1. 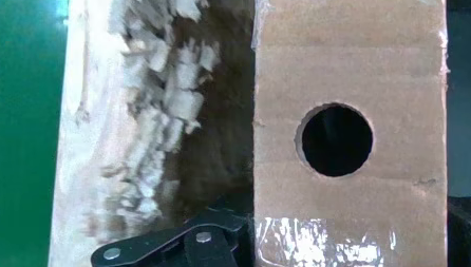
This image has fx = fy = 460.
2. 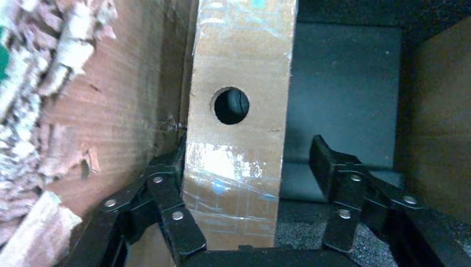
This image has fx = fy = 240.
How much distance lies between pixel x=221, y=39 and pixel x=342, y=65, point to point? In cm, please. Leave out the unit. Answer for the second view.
24.3
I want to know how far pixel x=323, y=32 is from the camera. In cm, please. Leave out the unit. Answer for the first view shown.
12.7
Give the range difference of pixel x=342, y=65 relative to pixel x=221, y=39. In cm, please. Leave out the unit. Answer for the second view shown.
18.9
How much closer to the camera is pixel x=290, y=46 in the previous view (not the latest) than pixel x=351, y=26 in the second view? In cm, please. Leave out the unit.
17.8
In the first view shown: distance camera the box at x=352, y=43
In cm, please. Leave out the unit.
12.6
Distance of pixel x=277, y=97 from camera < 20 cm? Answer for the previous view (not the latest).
yes
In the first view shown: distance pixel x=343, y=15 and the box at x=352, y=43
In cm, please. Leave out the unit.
0.8
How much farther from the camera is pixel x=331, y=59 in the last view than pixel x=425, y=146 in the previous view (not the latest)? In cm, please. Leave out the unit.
19.4
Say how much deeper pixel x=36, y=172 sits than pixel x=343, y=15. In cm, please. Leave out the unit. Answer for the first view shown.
26.0
